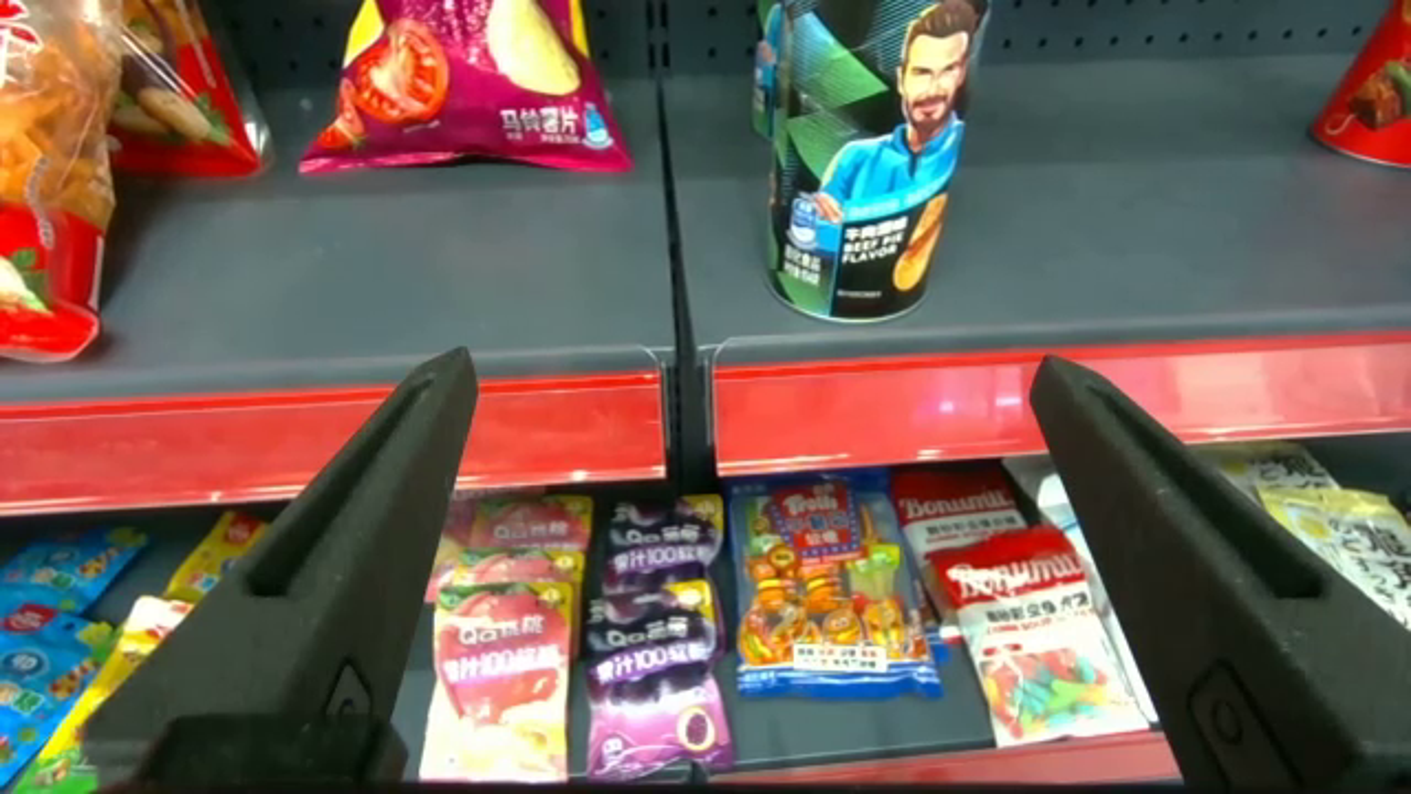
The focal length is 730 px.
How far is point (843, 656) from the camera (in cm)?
57.8
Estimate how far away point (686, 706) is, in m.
0.560
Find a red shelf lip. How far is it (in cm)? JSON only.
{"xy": [192, 448], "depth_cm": 25.7}
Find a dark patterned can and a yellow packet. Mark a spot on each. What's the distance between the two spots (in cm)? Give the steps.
Dark patterned can: pixel (878, 54), depth ≈ 20.9 cm
Yellow packet: pixel (192, 574), depth ≈ 69.2 cm
Gap across the image ≈ 60.9 cm
Depth gap = 69.2 − 20.9 = 48.3 cm
Total distance = √(gap across the image² + depth gap²) = √(60.9² + 48.3²) = 77.7 cm
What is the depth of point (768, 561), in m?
0.633
